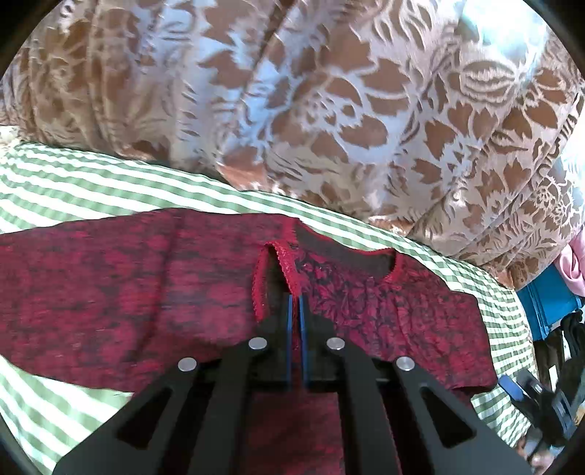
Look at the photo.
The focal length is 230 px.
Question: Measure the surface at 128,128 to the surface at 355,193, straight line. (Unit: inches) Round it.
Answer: Approximately 14 inches.

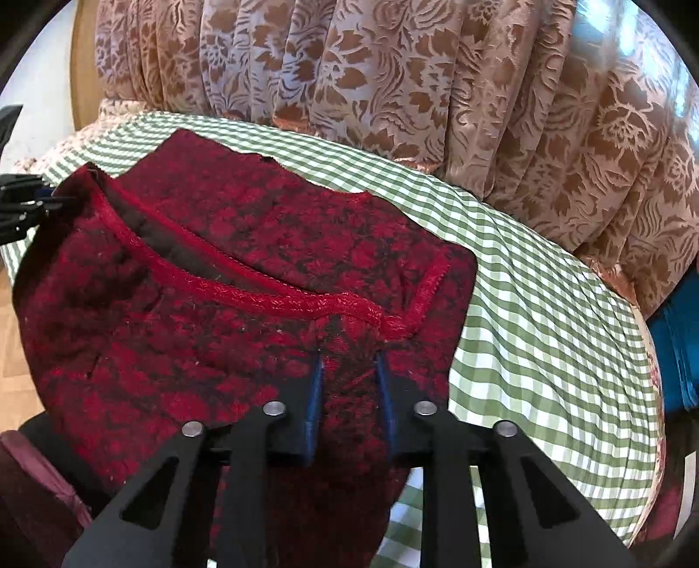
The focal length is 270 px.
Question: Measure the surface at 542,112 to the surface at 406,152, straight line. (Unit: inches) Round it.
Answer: Approximately 11 inches.

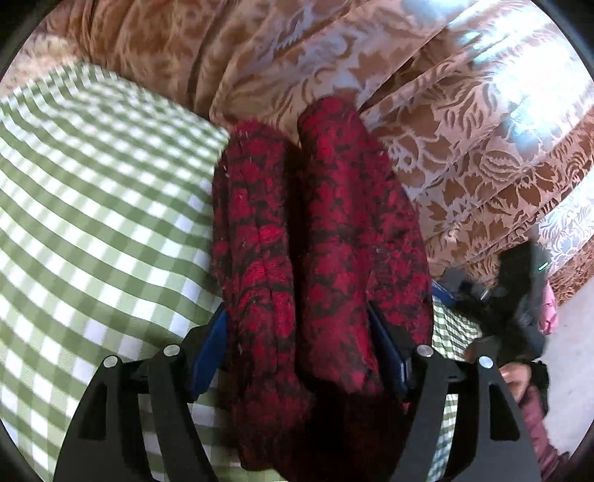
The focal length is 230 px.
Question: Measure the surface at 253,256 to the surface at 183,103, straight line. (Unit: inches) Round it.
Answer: Approximately 14 inches.

